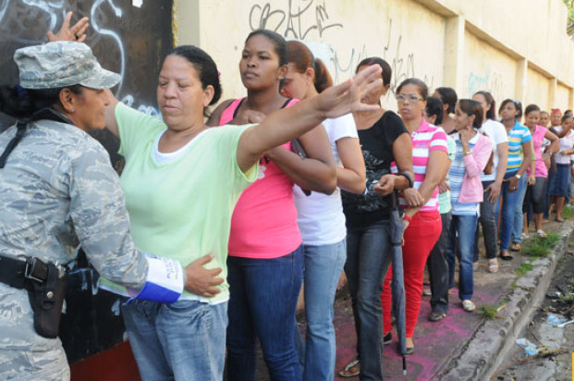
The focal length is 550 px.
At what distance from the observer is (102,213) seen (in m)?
1.64

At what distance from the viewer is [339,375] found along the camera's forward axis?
11.5 ft

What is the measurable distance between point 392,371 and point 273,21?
105 inches

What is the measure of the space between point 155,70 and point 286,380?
197 centimetres

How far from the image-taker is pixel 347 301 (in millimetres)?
5037

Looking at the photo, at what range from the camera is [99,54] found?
2919 millimetres

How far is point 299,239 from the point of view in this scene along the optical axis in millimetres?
2428

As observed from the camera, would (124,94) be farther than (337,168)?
Yes

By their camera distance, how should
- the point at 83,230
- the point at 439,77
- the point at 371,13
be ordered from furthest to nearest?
the point at 439,77
the point at 371,13
the point at 83,230

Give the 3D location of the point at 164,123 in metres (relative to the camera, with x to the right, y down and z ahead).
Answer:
(-0.47, -0.26, 2.14)

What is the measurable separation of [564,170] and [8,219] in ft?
32.3

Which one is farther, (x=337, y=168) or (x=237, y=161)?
(x=337, y=168)

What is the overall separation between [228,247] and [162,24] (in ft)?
5.47

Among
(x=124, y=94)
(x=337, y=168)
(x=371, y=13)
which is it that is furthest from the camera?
(x=371, y=13)

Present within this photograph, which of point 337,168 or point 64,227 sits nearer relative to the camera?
point 64,227

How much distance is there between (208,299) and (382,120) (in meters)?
1.65

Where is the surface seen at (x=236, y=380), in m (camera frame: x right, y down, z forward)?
(-0.24, 0.91, 2.60)

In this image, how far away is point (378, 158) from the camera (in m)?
3.15

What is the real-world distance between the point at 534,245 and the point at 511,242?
0.30 m

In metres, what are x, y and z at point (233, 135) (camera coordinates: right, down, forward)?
(-0.18, -0.19, 1.89)

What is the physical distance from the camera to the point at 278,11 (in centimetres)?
425

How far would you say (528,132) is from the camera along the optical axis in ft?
22.1

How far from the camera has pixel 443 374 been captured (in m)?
3.55
